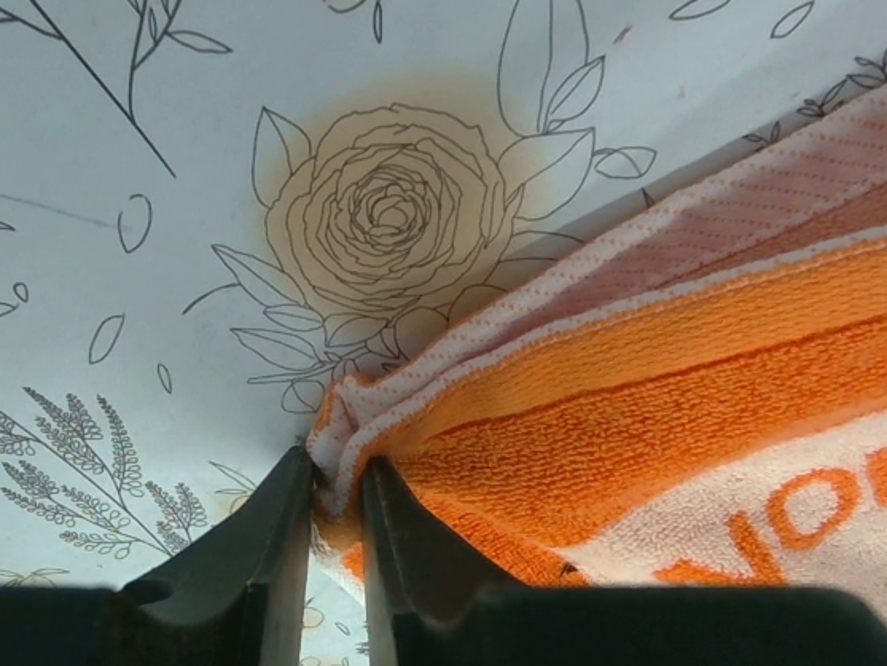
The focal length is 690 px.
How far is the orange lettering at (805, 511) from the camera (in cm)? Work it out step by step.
Real size ≈ 2.1 cm
Endpoints: (773, 528), (858, 485)
Size in pixels = √((858 − 773)² + (528 − 485)²) = 95 px
Depth = focal length × real size / size in pixels = 690 × 2.1 / 95 = 15.3 cm
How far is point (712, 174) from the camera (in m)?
0.117
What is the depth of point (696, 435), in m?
0.134
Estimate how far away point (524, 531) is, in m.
0.148
